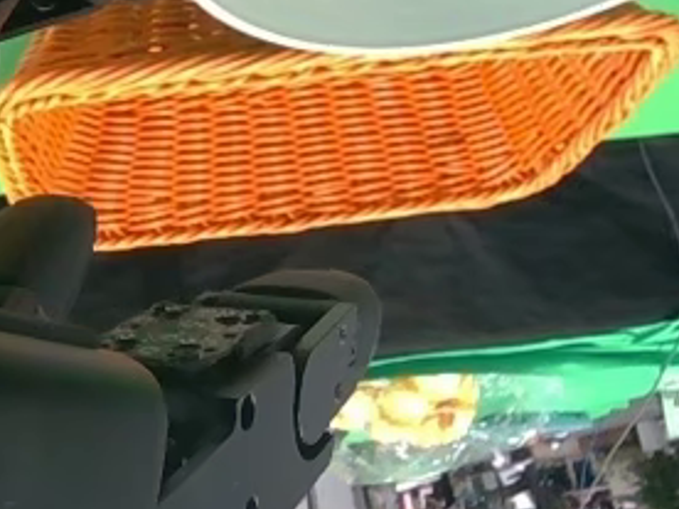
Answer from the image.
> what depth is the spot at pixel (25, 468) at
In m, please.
0.068m
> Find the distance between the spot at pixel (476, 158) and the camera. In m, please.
0.514m
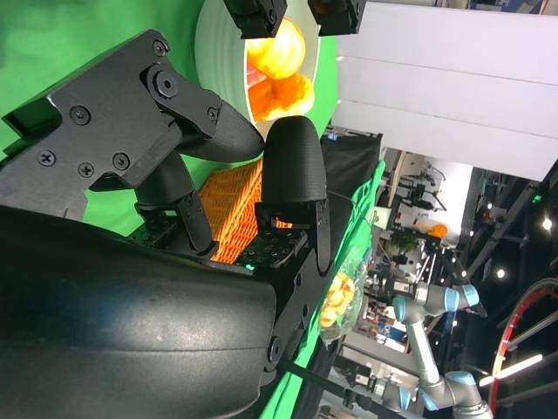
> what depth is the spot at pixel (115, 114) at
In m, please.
0.089m
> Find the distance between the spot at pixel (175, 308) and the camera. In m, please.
0.075m
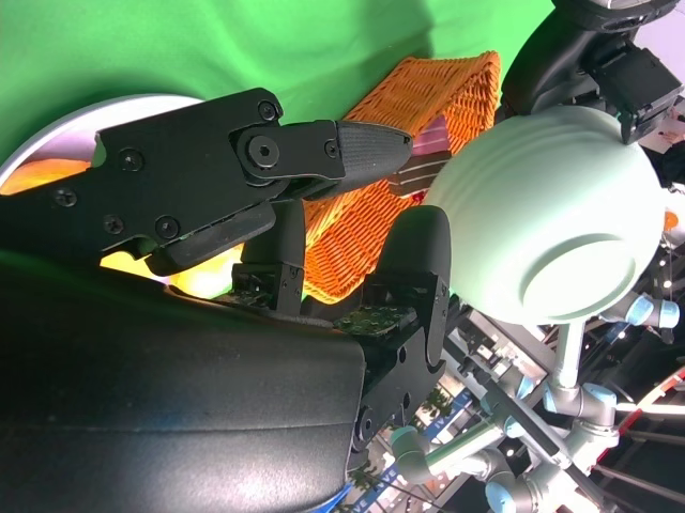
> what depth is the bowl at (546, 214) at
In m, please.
0.304m
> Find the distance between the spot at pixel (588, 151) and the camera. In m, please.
0.304m
